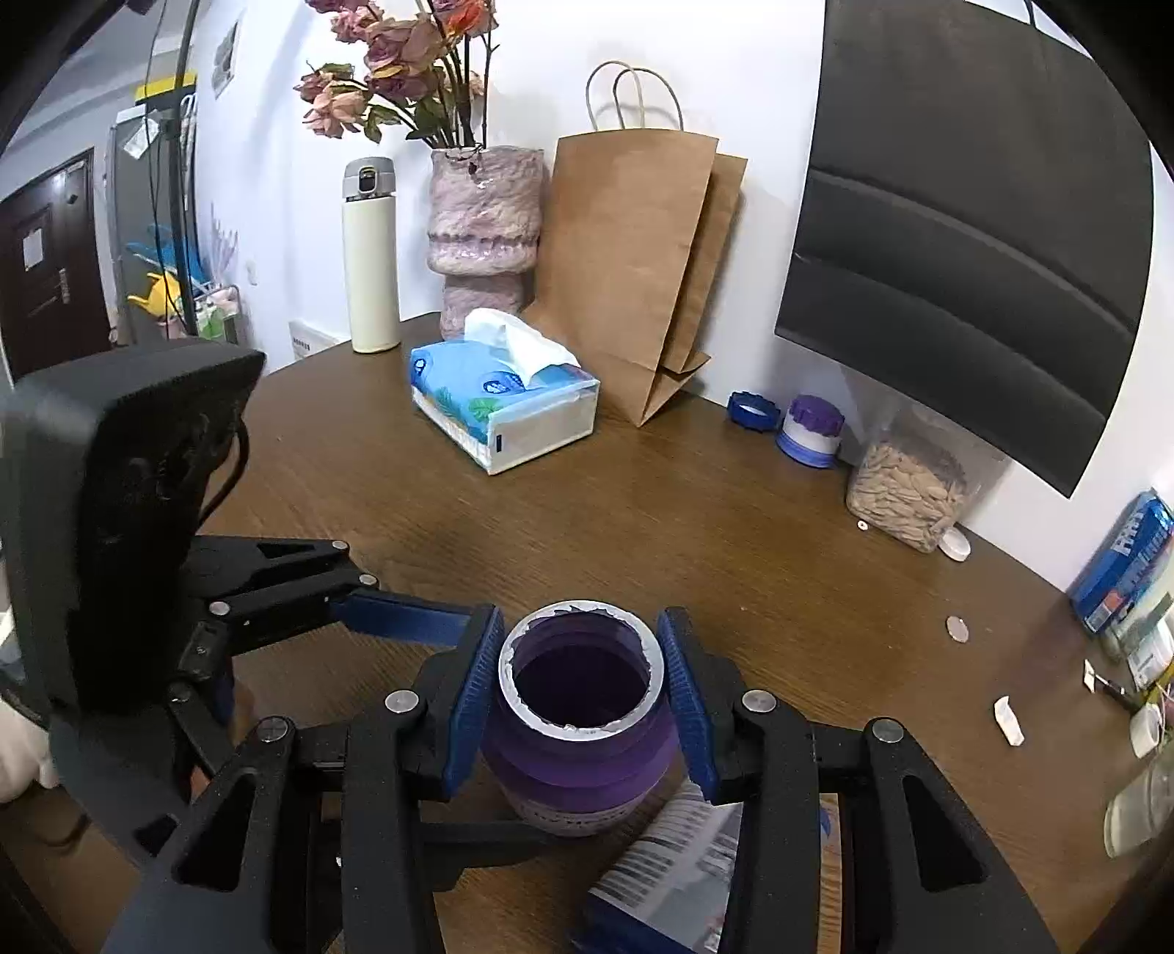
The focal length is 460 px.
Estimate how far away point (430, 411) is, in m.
0.359
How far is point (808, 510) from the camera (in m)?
0.329
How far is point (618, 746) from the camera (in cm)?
9.2
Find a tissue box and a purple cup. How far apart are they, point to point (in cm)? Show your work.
Tissue box: pixel (503, 422), depth ≈ 30.6 cm
Purple cup: pixel (556, 737), depth ≈ 8.6 cm
Offset across the image ≈ 11.2 cm
Depth offset = 30.6 − 8.6 = 22.0 cm
Total distance = √(offset across the image² + depth offset²) = √(11.2² + 22.0²) = 24.7 cm
